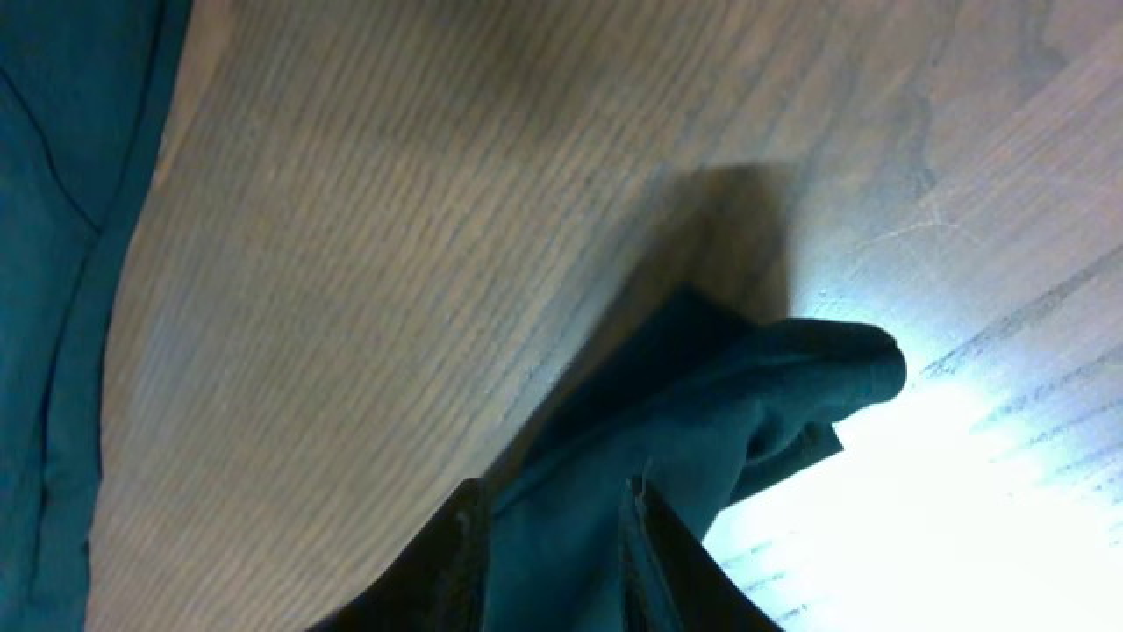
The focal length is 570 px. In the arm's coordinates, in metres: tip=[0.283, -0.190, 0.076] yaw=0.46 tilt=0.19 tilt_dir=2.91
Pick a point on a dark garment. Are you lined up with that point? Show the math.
Dark garment: pixel (88, 51)
Going straight down, the gripper lands at: (598, 339)
Offset right in the image ≈ -0.156 m
Offset up in the image ≈ 0.086 m
Image right, in the arm's axes = (cos(yaw), sin(yaw)) = (cos(0.46), sin(0.46)) = (0.896, 0.444)
Image up, in the arm's axes = (-sin(yaw), cos(yaw)) = (-0.444, 0.896)
Move = offset right · image right + offset up · image up = -0.156 · (0.896, 0.444) + 0.086 · (-0.444, 0.896) = (-0.178, 0.008) m
New position = tip + move = (0.283, -0.190) + (-0.178, 0.008) = (0.105, -0.182) m
Length of the move = √((-0.178)² + 0.008²) = 0.178 m
Lined up (within 0.02 m)? 0.178 ≥ 0.02, so no
